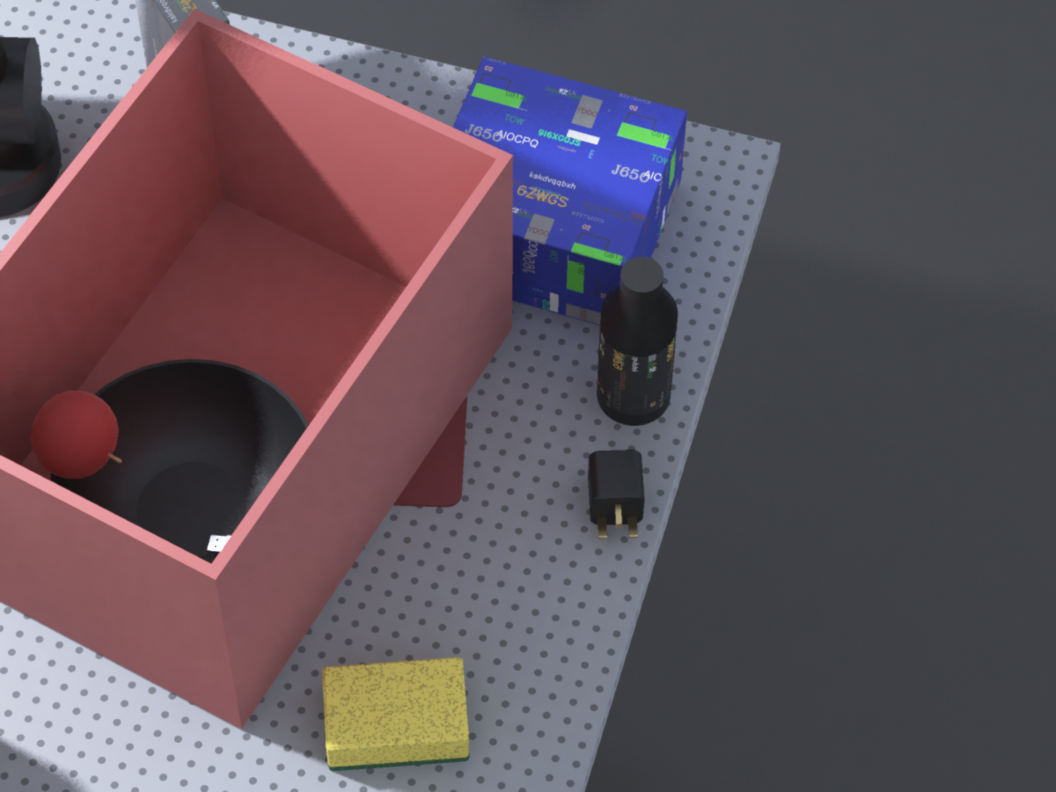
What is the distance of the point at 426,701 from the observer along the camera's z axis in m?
2.040

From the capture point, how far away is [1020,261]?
3.092 meters

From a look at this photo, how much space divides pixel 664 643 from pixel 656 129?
76.6 centimetres

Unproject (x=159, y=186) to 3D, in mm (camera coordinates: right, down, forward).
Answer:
(-269, -153, 2179)

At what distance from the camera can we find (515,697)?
6.835ft

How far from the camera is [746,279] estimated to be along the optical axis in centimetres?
307.8

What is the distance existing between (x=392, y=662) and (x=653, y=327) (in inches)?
11.70

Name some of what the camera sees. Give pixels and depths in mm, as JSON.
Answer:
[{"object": "bottle", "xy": [637, 345], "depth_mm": 2106}, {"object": "box", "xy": [576, 179], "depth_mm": 2204}]

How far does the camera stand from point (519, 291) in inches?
88.15

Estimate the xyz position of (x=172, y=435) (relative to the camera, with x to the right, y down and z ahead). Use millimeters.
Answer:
(-259, 29, 2172)

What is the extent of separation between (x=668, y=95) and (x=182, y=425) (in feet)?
3.797

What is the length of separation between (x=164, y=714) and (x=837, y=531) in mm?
1018

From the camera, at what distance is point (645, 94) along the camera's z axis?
320.2cm

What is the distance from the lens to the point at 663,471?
218.0 centimetres

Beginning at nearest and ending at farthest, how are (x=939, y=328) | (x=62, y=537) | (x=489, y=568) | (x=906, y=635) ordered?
1. (x=62, y=537)
2. (x=489, y=568)
3. (x=906, y=635)
4. (x=939, y=328)

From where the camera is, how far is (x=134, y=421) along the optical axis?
7.093 ft

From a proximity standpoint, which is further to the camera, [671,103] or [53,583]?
[671,103]

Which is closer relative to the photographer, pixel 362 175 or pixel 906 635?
pixel 362 175
